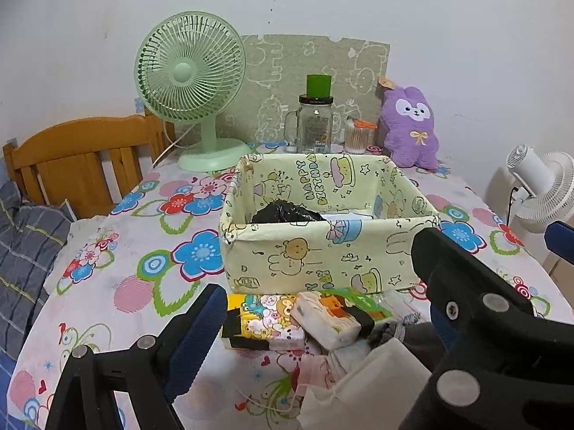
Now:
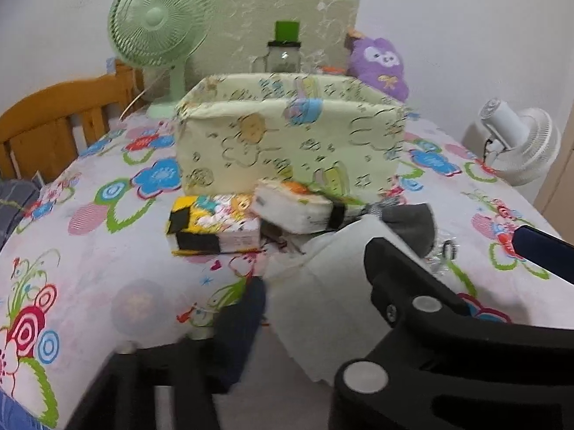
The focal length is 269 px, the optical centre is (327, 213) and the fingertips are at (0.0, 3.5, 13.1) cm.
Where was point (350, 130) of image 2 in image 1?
[387, 243]
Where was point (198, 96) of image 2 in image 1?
[237, 190]
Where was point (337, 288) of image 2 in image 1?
[368, 416]
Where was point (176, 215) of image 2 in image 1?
[228, 318]
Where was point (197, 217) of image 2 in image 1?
[247, 320]
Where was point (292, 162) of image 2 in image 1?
[332, 272]
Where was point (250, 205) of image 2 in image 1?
[293, 311]
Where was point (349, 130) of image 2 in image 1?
[386, 243]
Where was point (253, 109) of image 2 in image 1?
[297, 234]
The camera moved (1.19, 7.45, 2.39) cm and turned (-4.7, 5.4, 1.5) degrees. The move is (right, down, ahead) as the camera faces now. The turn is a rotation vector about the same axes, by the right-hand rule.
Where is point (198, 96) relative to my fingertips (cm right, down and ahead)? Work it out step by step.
Match in image 1: (237, 190)
Lens distortion: too large to triangulate
Depth ≈ 22.3 cm
Right of the camera ≈ -12.7 cm
Down from the camera ≈ -11.5 cm
From the fingertips = (right, down, depth) − fingertips = (-12.7, -11.5, 22.3) − (0.0, 3.5, 13.1) = (-12.7, -15.0, 9.2) cm
Would closing now pinch that exact spot? no
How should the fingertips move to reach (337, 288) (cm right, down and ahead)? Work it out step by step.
Match in image 1: (368, 416)
Lens distortion: too large to triangulate
Depth ≈ 12.9 cm
Right of the camera = (x − centre x) × depth / focal length = (337 − 327) × 12.9 / 269 = 0.5 cm
Down from the camera = (y − centre y) × depth / focal length = (288 − 213) × 12.9 / 269 = 3.6 cm
From the fingertips = (right, down, depth) − fingertips = (0.5, 3.6, 12.9) − (0.0, 3.5, 13.1) = (0.5, 0.1, -0.2) cm
Would closing now pinch that exact spot? yes
